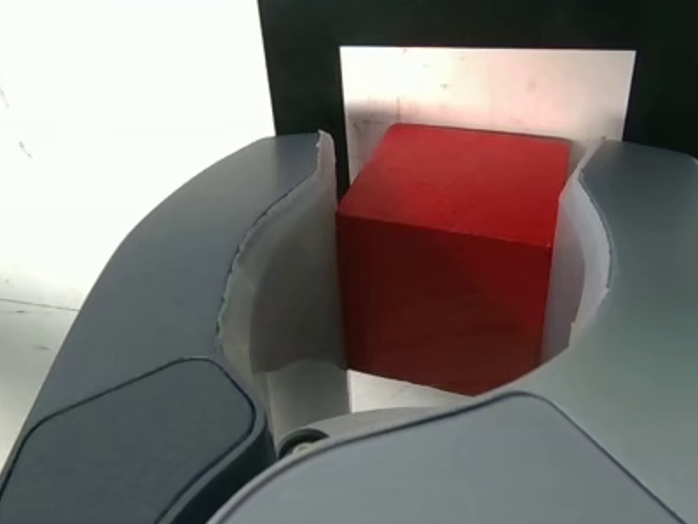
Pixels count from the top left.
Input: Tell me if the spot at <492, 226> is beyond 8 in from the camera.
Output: no
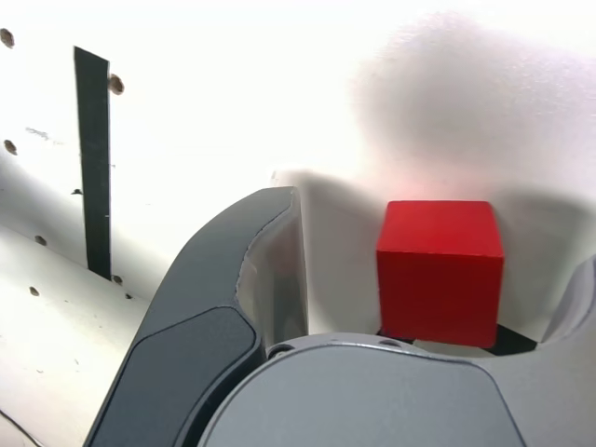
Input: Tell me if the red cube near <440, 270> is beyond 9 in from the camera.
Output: no
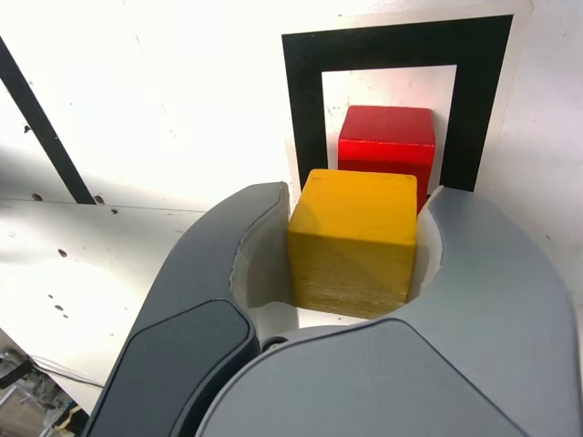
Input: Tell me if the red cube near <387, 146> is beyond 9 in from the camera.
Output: no
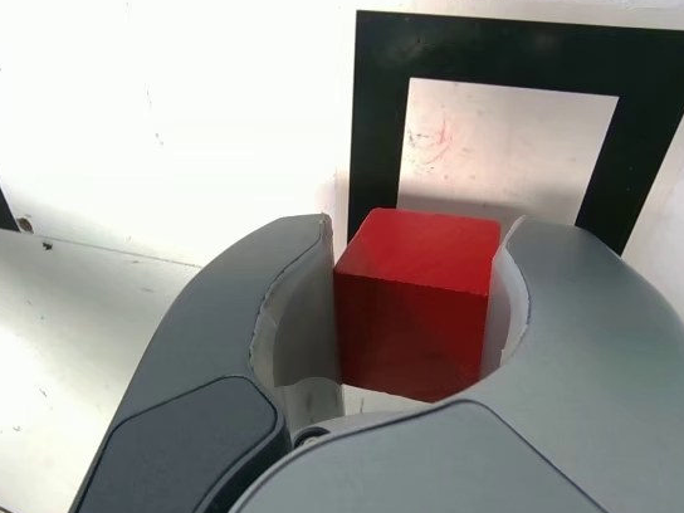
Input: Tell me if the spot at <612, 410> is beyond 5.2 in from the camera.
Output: no
